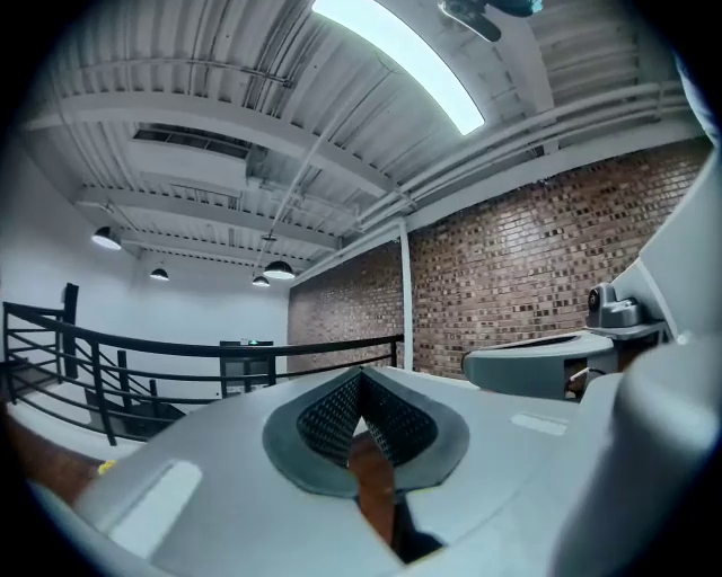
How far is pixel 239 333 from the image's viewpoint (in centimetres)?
469.9

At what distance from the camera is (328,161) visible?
1.429m

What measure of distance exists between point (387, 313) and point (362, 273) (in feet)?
2.965

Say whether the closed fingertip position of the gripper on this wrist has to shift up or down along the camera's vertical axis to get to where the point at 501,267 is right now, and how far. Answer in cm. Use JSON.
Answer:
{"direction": "up", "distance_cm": 21.4}

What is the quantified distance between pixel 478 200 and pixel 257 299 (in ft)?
19.761

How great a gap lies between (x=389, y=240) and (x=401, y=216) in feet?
1.456

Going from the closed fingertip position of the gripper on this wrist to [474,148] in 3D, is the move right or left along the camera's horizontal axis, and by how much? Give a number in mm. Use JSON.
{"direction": "right", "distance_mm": 997}

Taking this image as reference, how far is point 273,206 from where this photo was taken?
97.79 inches

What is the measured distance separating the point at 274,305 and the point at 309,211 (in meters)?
4.192

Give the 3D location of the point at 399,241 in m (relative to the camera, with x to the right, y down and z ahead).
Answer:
(0.593, -0.623, 2.383)

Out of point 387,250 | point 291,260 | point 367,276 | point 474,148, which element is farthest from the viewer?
point 291,260

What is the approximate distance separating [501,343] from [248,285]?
6.158 meters

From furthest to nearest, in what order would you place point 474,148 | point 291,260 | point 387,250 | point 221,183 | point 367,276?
point 291,260 → point 367,276 → point 387,250 → point 221,183 → point 474,148

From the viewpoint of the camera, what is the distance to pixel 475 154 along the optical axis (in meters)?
1.243

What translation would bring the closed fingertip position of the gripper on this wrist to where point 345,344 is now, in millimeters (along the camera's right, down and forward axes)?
(-132, 517, 1465)

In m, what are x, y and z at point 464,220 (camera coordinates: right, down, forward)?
(1.169, -0.717, 1.653)

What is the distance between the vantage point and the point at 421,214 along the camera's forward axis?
2.119 m

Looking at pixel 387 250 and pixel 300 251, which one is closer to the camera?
pixel 387 250

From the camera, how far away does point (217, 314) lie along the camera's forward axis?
4296 mm

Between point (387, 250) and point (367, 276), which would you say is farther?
point (367, 276)

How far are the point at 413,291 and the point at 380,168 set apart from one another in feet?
5.236

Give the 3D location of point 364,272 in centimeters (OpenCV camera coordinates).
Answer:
(10.6, -21.8, 291.9)

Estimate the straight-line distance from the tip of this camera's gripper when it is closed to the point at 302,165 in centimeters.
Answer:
175.7

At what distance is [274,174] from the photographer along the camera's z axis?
183.3cm

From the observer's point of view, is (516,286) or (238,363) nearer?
(516,286)

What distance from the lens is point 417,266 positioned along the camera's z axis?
2094 mm

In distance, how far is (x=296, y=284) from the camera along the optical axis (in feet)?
18.687
